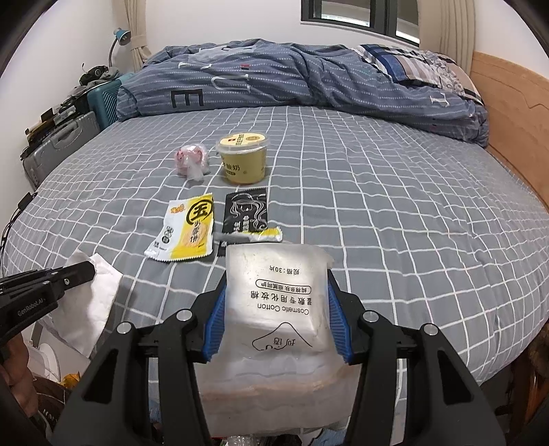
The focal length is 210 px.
Q: Looking at this photo, is the point at (300, 115) farther from the camera than the point at (286, 290)?
1) Yes
2) No
A: 1)
Q: Can you estimate how far the point at (398, 345) is from the point at (359, 210)?
1) 141 mm
2) 247 mm
A: 2)
Q: How far are the point at (219, 319) and the point at (434, 336) from each other?
1) 134 mm
2) 200 mm
3) 90 mm
4) 298 mm
A: 3)
